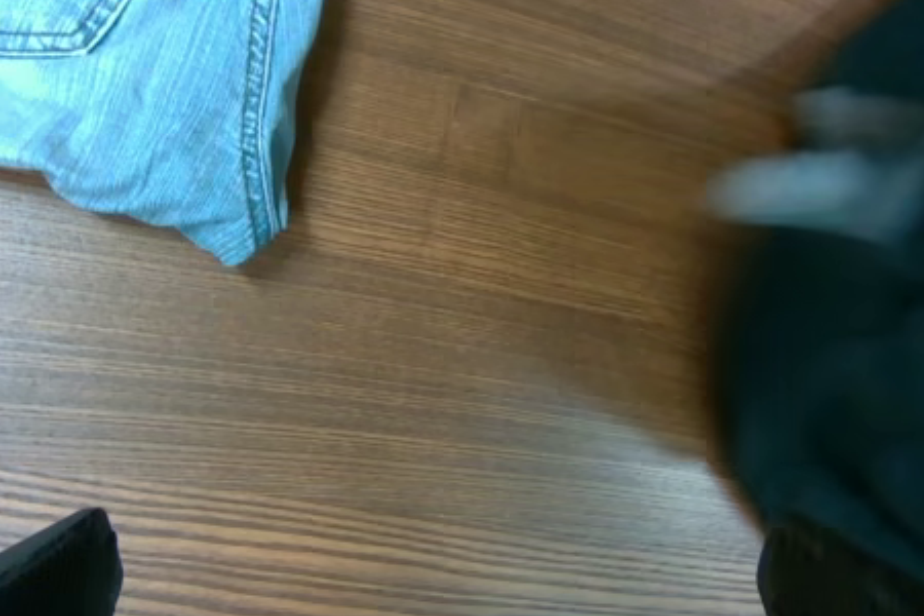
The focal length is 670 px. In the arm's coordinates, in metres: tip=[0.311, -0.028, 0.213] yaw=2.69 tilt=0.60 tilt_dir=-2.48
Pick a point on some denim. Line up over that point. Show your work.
Denim: pixel (85, 58)
Where the gripper would land: (301, 412)
Gap right in the picture ~ -0.090 m
Gap up in the picture ~ 0.143 m
Picture right, in the arm's axes = (cos(yaw), sin(yaw)) = (cos(2.69), sin(2.69)) = (-0.900, 0.436)
Picture up, in the arm's axes = (-sin(yaw), cos(yaw)) = (-0.436, -0.900)
Move = gap right * picture right + gap up * picture up = -0.090 * (-0.900, 0.436) + 0.143 * (-0.436, -0.900) = (0.019, -0.168) m
Target = tip + move = (0.311, -0.028) + (0.019, -0.168) = (0.330, -0.196) m
Distance to move = sqrt(0.019**2 + (-0.168)**2) = 0.169 m
Lined up before the move (within 0.02 m)? 0.169 >= 0.02, so no
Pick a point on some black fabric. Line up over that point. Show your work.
Black fabric: pixel (910, 405)
Where the gripper would land: (301, 412)
Gap right in the picture ~ 0.344 m
Gap up in the picture ~ 0.000 m
Picture right, in the arm's axes = (cos(yaw), sin(yaw)) = (cos(2.69), sin(2.69)) = (-0.900, 0.436)
Picture up, in the arm's axes = (-sin(yaw), cos(yaw)) = (-0.436, -0.900)
Move = gap right * picture right + gap up * picture up = 0.344 * (-0.900, 0.436) + 0.000 * (-0.436, -0.900) = (-0.310, 0.150) m
Target = tip + move = (0.311, -0.028) + (-0.310, 0.150) = (0.001, 0.122) m
Distance to move = sqrt((-0.310)**2 + 0.150**2) = 0.344 m
Lined up before the move (within 0.02 m)? 0.344 >= 0.02, so no
